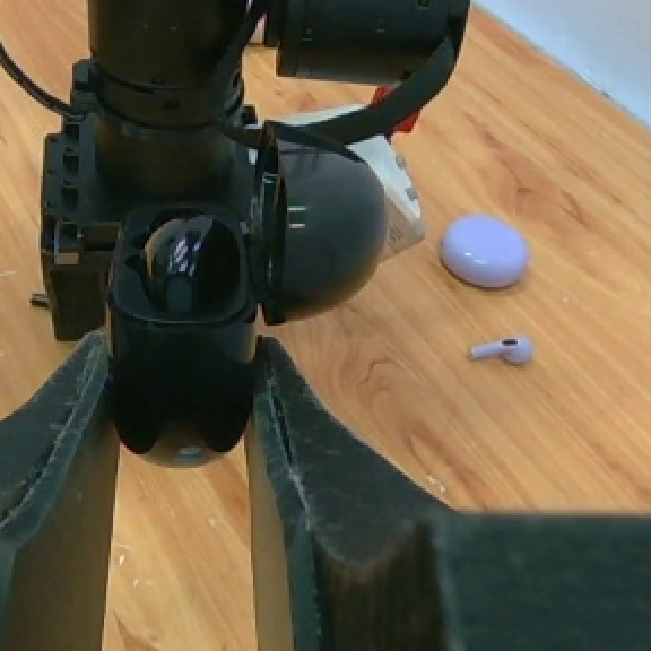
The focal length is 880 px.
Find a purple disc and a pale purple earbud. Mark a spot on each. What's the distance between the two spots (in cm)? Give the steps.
Purple disc: pixel (484, 249), depth ≈ 48.8 cm
Pale purple earbud: pixel (514, 351), depth ≈ 44.6 cm
Difference across the image ≈ 5.1 cm
Depth difference = 48.8 - 44.6 = 4.2 cm
Straight-line distance = sqrt(difference across the image^2 + depth difference^2) = sqrt(5.1^2 + 4.2^2) = 6.6 cm
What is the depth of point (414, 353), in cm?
44.8
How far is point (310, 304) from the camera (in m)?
0.116
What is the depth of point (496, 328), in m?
0.471
